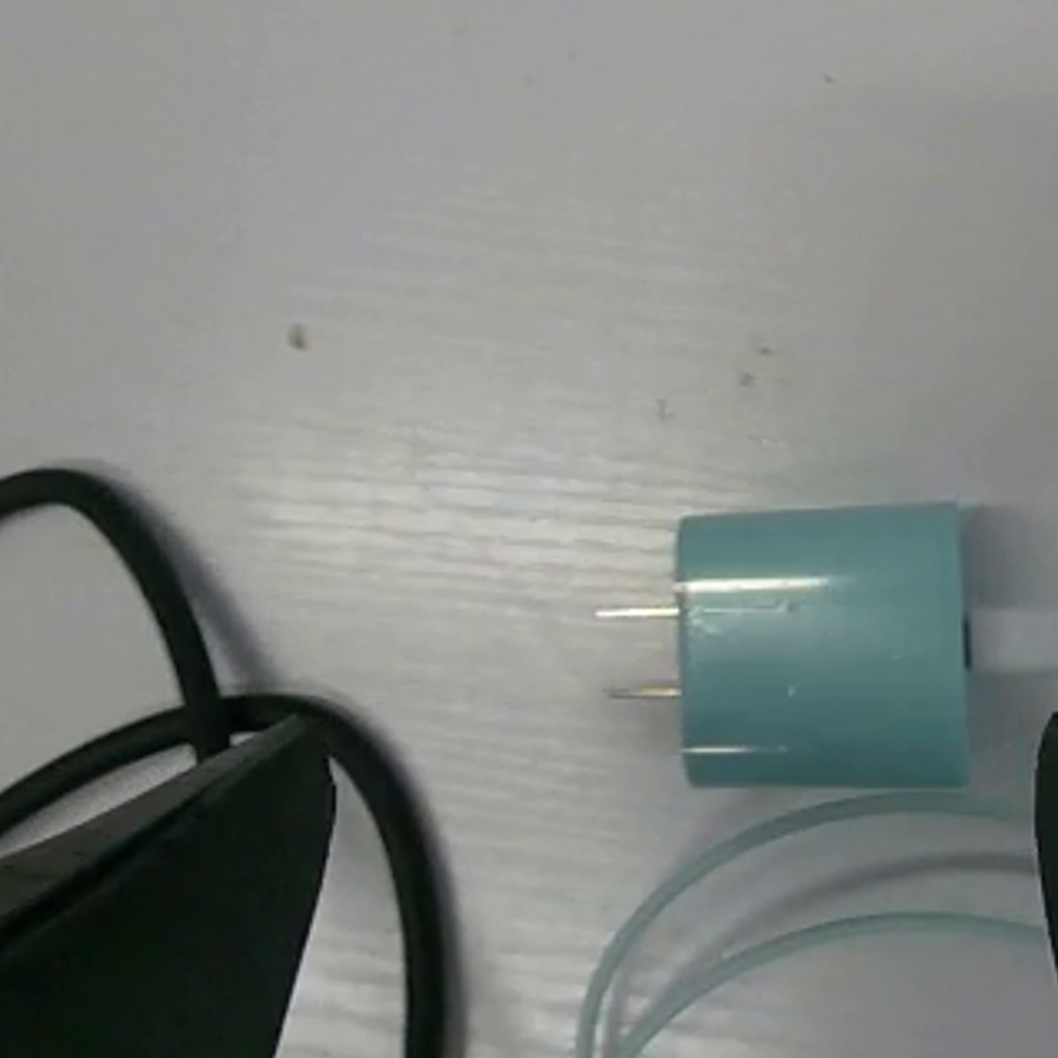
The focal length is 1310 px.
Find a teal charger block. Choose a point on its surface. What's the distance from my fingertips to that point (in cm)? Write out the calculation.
Where the fingertips would meet: at (675, 755), depth ≈ 14.9 cm
Teal charger block: at (823, 617), depth ≈ 18.6 cm
Forward = object depth - fingertip depth = 18.6 - 14.9 = 3.7 cm
Right of the fingertips ≈ 2.0 cm
Down from the fingertips ≈ -1.5 cm
Straight-line distance = √(forward² + right² + down²) = √(3.7² + 2.0² + (-1.5)²) = 4.5 cm
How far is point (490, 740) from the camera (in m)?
0.223
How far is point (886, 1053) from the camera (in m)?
0.213
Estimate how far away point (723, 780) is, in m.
0.194
